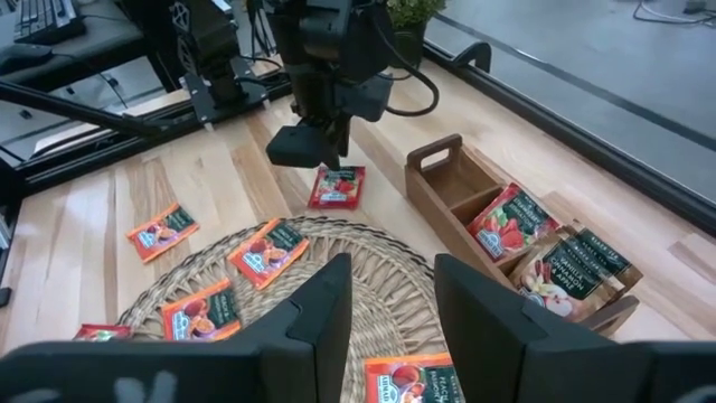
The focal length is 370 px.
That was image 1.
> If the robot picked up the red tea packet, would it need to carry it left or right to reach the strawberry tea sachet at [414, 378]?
right
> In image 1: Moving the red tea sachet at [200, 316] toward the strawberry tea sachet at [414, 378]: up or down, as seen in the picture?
down
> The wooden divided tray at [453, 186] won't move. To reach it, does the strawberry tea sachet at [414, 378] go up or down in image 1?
up
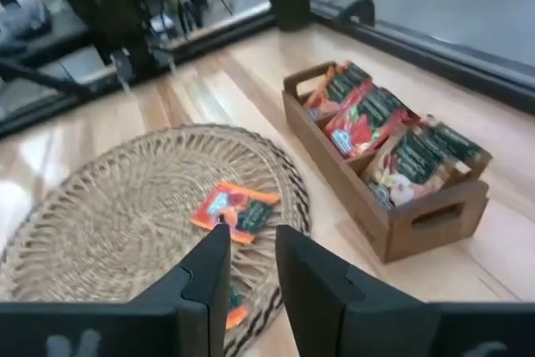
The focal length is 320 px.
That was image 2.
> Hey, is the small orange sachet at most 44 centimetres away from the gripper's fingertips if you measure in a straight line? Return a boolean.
True
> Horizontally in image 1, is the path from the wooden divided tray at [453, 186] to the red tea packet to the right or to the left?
left
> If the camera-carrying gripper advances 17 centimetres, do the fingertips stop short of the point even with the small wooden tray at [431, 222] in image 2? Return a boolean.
False
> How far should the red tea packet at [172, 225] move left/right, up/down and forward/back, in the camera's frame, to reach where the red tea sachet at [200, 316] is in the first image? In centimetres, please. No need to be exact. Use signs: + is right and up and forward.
+8, -9, -10
